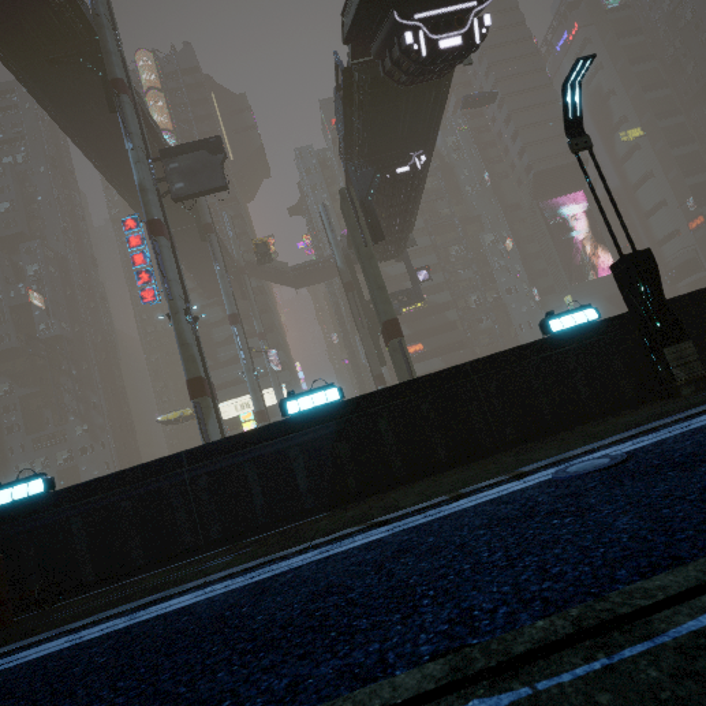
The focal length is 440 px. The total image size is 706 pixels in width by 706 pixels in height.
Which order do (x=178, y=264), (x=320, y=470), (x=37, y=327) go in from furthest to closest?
(x=37, y=327) → (x=178, y=264) → (x=320, y=470)

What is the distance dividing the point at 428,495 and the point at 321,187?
69.3 m

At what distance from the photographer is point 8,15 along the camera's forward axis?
85.1 ft

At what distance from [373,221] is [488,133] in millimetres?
62061

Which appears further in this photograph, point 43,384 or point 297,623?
point 43,384

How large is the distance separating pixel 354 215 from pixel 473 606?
23985mm

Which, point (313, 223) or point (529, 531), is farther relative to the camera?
point (313, 223)

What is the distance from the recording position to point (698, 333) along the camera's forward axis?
9041mm

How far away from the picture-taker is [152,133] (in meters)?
36.7

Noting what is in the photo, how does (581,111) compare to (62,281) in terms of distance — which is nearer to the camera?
(581,111)

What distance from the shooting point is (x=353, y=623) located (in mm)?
2261

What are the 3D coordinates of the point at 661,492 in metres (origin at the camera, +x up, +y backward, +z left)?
(-0.91, -2.70, -2.02)

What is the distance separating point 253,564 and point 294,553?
19.3 inches

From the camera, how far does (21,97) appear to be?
7676cm

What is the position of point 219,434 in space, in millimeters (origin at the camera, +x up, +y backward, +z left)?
(-4194, -22324, 6723)

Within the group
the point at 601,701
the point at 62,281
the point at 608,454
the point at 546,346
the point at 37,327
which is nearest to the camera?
the point at 601,701

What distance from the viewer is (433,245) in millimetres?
67369

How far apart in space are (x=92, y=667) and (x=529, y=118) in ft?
268

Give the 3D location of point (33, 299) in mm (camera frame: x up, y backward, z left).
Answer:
(7360, -65384, 45203)

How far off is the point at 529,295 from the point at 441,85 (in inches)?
1956

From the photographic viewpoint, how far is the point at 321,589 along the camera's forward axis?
10.2ft

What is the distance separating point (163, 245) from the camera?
951 inches

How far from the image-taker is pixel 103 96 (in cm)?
3177
